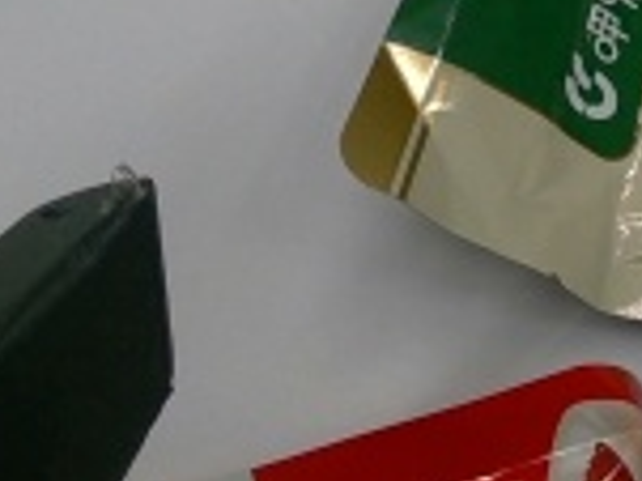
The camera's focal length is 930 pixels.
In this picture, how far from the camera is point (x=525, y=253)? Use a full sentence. In this image, the depth of point (x=525, y=253) is roughly 5.6 inches.
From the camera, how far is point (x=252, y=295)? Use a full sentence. Relative to the camera, point (x=252, y=295) sits at a depth of 6.7 inches.
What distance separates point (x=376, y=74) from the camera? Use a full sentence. Seen from the camera, point (x=376, y=74) lies at a depth of 6.0 inches.
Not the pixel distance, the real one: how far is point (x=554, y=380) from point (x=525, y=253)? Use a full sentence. The actual distance between point (x=554, y=380) and point (x=525, y=253) is close to 0.9 inches.
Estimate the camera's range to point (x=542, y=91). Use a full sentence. From where the picture was taken, point (x=542, y=91) is about 6.2 inches away.
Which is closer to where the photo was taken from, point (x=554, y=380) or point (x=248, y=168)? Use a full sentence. In the depth comparison of point (x=554, y=380) and point (x=248, y=168), the closer one is point (x=554, y=380).
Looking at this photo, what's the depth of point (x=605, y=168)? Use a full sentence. Point (x=605, y=168) lies at roughly 6.2 inches from the camera.
